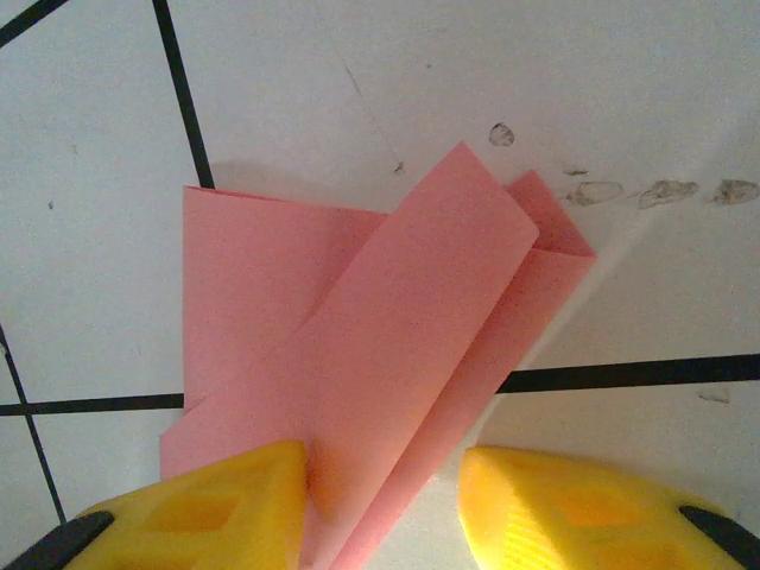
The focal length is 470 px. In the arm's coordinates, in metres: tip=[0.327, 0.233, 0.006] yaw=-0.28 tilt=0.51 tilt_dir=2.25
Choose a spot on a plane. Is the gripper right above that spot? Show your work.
Plane: pixel (392, 344)
Spot straight below the gripper: (390, 463)
Error right in the image: about 0.005 m
Error up in the image: about 0.027 m
Image right, in the arm's axes = (cos(yaw), sin(yaw)) = (cos(-0.28), sin(-0.28)) = (0.961, -0.276)
Image up, in the arm's axes = (-sin(yaw), cos(yaw)) = (0.276, 0.961)
Move = error right * image right + error up * image up = 0.005 * (0.961, -0.276) + 0.027 * (0.276, 0.961) = (0.012, 0.025) m
Target = tip + move = (0.327, 0.233) + (0.012, 0.025) = (0.339, 0.258) m
Length of the move = sqrt(0.012^2 + 0.025^2) = 0.028 m
Lined up (within 0.02 m)? 0.028 >= 0.02, so no
